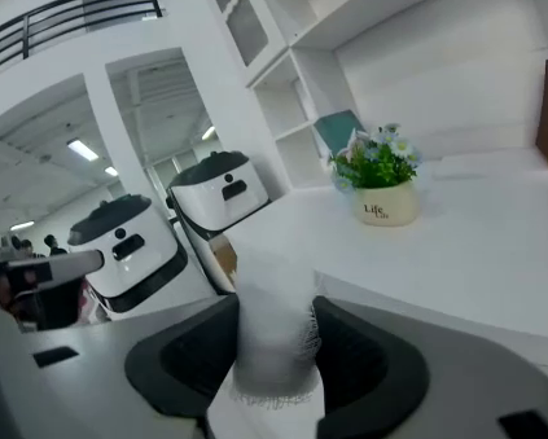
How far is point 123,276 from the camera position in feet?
2.667

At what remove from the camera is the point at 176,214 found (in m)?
1.256

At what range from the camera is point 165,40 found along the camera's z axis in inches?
53.30

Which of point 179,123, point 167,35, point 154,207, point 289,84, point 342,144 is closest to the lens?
point 342,144

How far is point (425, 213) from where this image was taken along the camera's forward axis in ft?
1.078

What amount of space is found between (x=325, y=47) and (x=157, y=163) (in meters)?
4.382

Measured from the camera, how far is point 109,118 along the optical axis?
49.32 inches

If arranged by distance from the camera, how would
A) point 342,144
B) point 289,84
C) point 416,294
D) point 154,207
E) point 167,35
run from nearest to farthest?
point 416,294 → point 342,144 → point 289,84 → point 154,207 → point 167,35

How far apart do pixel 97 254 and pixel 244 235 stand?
744mm

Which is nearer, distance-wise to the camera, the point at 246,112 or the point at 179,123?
the point at 246,112

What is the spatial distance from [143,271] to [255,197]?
29.85 inches

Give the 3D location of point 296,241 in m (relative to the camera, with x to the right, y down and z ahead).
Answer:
(0.051, 0.052, 0.453)

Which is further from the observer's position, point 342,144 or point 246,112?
point 246,112

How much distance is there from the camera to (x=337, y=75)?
23.60 inches

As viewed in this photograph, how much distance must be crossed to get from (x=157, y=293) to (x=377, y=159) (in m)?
1.111

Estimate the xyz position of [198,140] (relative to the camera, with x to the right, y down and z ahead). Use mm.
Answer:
(-1630, -1686, 3882)

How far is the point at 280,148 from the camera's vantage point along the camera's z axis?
2.628 feet

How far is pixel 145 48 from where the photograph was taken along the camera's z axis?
1.276 metres

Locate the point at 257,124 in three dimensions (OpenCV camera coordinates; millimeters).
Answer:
(-112, -615, 1190)

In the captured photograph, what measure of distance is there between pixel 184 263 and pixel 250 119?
100.1cm

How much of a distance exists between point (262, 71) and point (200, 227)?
86.6cm

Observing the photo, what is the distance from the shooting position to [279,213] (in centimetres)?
68.7

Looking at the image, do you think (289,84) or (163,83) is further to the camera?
(163,83)
